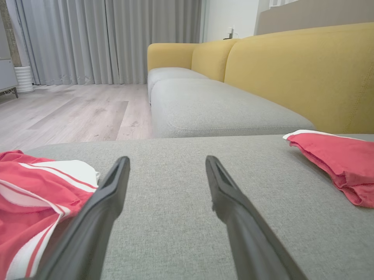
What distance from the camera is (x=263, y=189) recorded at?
27.1cm

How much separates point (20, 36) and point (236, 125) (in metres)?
3.89

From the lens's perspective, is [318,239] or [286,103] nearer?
[318,239]

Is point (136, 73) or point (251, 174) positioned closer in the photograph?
point (251, 174)

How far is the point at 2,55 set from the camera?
235.5 cm

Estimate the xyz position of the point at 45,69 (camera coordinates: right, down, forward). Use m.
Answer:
(-2.432, -1.232, 3.052)

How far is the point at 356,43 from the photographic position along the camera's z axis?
0.65m

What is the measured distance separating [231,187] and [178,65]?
283.7 cm

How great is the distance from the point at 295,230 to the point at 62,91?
3.28 meters

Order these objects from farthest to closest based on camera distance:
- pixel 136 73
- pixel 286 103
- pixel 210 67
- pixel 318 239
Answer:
pixel 136 73 → pixel 210 67 → pixel 286 103 → pixel 318 239

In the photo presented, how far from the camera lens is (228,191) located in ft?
0.27

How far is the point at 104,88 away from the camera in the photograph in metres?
3.04

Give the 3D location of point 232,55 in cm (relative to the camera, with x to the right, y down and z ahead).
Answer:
(34.4, -65.0, 152.3)

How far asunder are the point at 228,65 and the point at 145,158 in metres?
1.47

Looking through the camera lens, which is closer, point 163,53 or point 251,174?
point 251,174

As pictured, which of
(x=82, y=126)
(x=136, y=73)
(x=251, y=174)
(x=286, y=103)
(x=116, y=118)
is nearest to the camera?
(x=251, y=174)

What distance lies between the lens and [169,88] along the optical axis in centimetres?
115.3

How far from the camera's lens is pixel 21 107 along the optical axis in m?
1.86

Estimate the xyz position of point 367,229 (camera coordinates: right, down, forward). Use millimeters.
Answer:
(204, 102, 220)

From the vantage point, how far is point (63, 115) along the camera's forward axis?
1715mm

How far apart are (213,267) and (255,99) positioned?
836 mm

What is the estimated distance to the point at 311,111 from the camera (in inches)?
31.51

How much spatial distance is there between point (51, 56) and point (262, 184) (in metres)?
3.93
